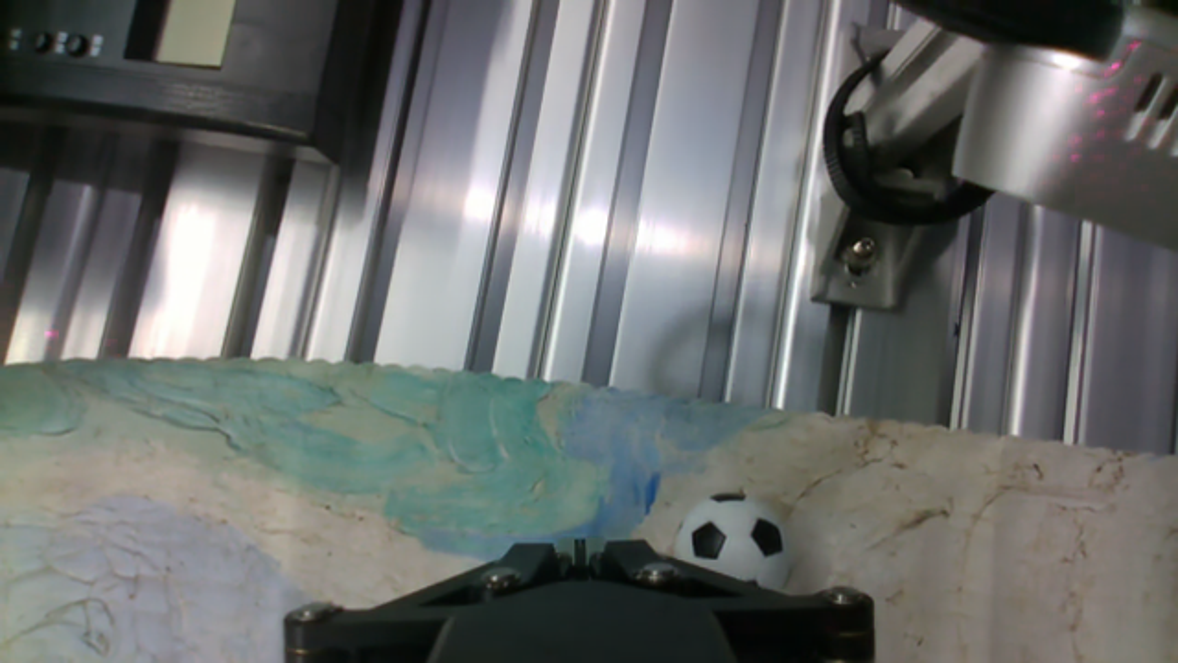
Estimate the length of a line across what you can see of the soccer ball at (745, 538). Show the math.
Actual size ≈ 3.1 cm
Edges: (685, 518), (788, 552)
Size in the image = √((788 − 685)² + (552 − 518)²) = 108 px
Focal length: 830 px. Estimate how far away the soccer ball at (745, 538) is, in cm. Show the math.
Distance = focal length × actual size / size in the image = 830 × 3.1 / 108 = 23.8 cm
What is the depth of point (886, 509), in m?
0.273
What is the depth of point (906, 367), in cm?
28.1
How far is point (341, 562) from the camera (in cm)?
26.6
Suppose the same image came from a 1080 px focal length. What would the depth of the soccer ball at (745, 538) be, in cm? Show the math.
Distance = focal length × actual size / size in the image = 1080 × 3.1 / 108 = 31.0 cm
